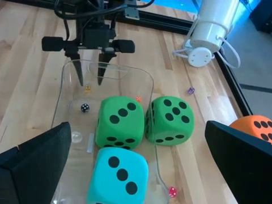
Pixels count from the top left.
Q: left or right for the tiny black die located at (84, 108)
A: Left
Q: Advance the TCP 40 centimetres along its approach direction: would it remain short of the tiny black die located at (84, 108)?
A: No
